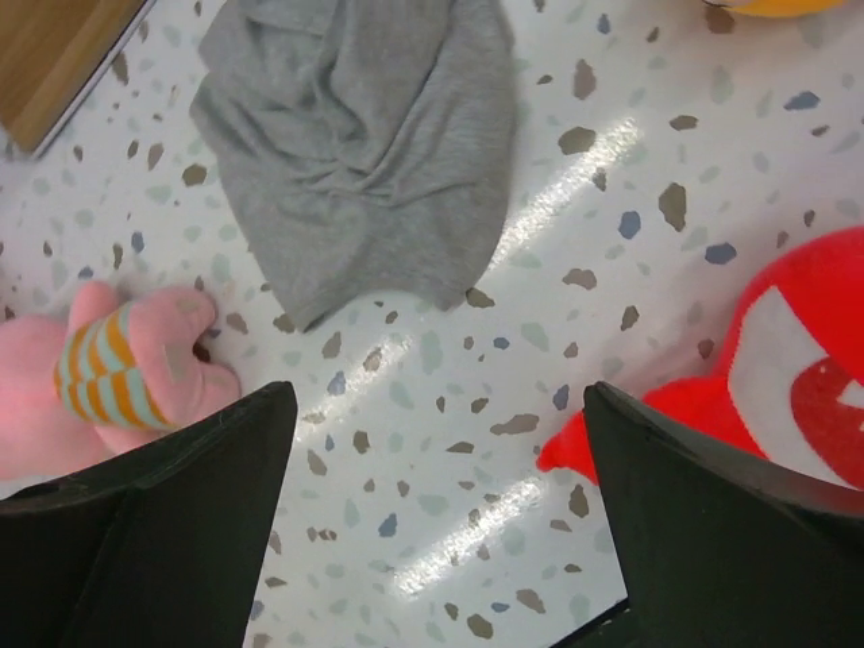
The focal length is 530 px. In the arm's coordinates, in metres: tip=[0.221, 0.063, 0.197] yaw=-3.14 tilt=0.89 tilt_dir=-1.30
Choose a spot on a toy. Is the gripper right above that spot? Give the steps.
Toy: at (780, 397)
Where the gripper would land: (536, 352)
Offset right in the image ≈ 0.113 m
Offset up in the image ≈ -0.011 m
Image right, in the arm's axes = (cos(yaw), sin(yaw)) = (cos(-3.14), sin(-3.14)) = (-1.000, -0.002)
Image up, in the arm's axes = (-sin(yaw), cos(yaw)) = (0.002, -1.000)
Move = offset right · image right + offset up · image up = 0.113 · (-1.000, -0.002) + (-0.011) · (0.002, -1.000) = (-0.113, 0.011) m
Goal = tip + move = (0.221, 0.063) + (-0.113, 0.011) = (0.108, 0.074) m
Distance to move = √((-0.113)² + 0.011²) = 0.114 m
Lined up (within 0.02 m)? 0.114 ≥ 0.02, so no
